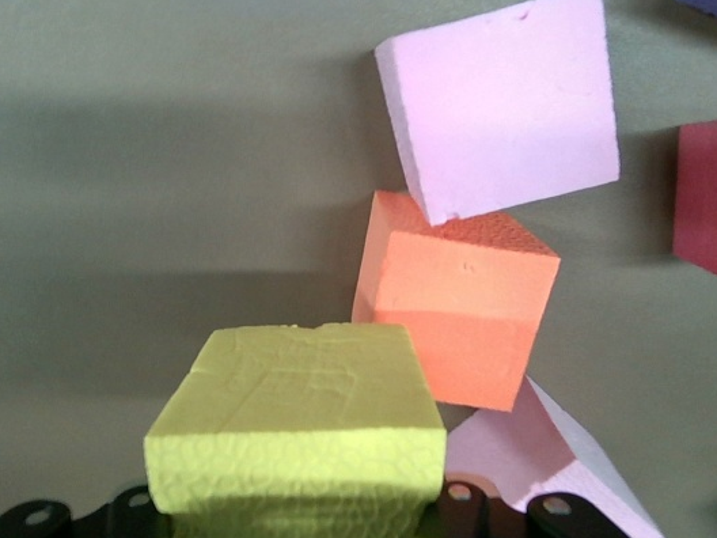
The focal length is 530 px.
camera to the yellow block seen at (296, 446) distance pls
Measure in cm. Just the number.
10.6
camera to the point at (139, 334) distance pls
Measure in cm. Just the number.
24.0
camera to the point at (539, 511) distance pls
Measure in cm. Just the number.
10.9
camera to the point at (539, 287) distance pls
Measure in cm. Just the number.
17.8
camera to the point at (37, 48) distance pls
Measure in cm. Just the number.
19.7
camera to the point at (326, 50) distance pls
Measure in cm. Just the number.
20.3
Say how far the point at (288, 337) is from the yellow block seen at (296, 446). Measure in cm. Just the number.
5.3
Which one is farther, camera-wise: the point at (288, 337) or the point at (416, 497)?
point at (288, 337)
